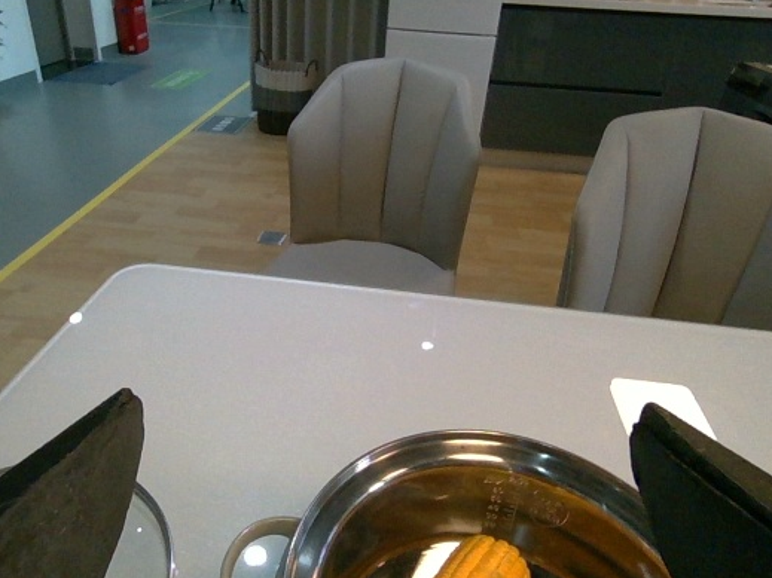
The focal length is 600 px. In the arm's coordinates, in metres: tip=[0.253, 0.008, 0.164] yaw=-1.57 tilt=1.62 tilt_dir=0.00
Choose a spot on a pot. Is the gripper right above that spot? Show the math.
Pot: at (377, 534)
Where the gripper would land: below the picture
Gap right in the picture ≈ 0.029 m
Gap up in the picture ≈ 0.179 m
Picture right, in the arm's axes = (cos(yaw), sin(yaw)) = (cos(-1.57), sin(-1.57)) = (0.001, -1.000)
Picture up, in the arm's axes = (-sin(yaw), cos(yaw)) = (1.000, 0.001)
Move = gap right × picture right + gap up × picture up = 0.029 × (0.001, -1.000) + 0.179 × (1.000, 0.001) = (0.179, -0.029) m
New position = tip + move = (0.253, 0.008) + (0.179, -0.029) = (0.432, -0.021) m
Distance to move = √(0.179² + (-0.029)²) = 0.181 m
Lined up (within 0.02 m)? 0.181 ≥ 0.02, so no
